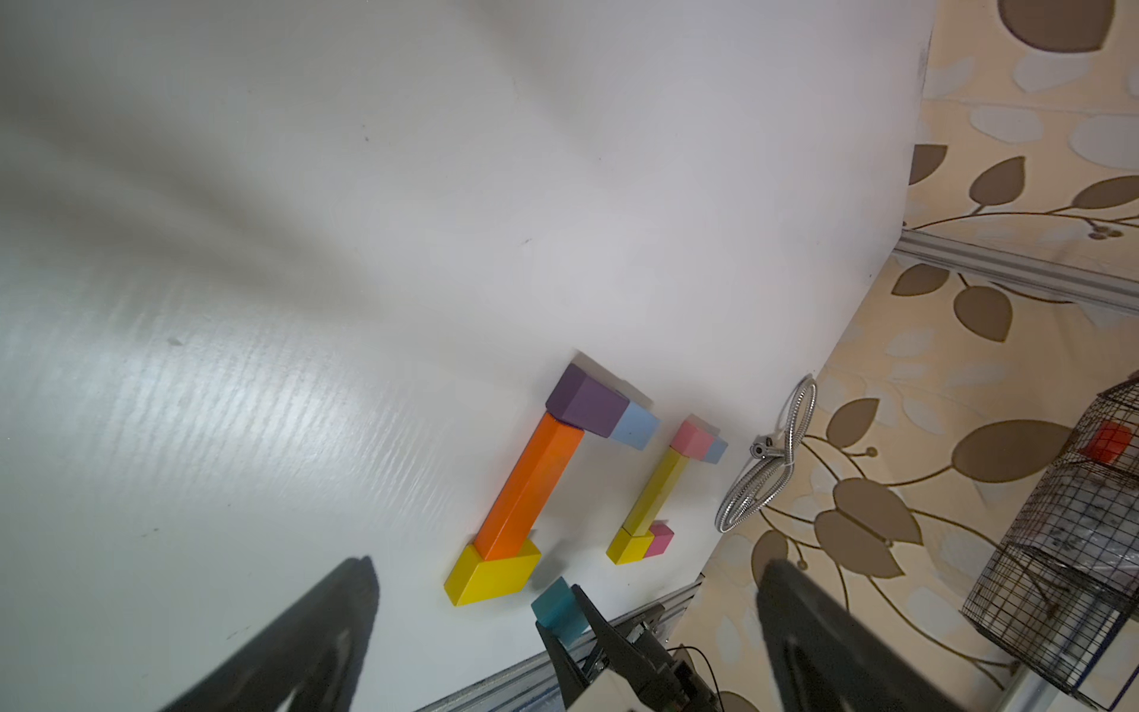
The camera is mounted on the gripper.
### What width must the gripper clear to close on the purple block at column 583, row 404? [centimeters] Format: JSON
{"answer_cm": 2.8}

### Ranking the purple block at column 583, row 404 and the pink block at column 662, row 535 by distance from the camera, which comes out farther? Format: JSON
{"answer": "pink block"}

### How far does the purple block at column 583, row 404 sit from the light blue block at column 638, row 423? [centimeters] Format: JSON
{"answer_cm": 7.4}

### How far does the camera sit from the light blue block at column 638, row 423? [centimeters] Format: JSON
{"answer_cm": 29.2}

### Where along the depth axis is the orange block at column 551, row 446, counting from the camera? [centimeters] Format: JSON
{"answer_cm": 23.5}

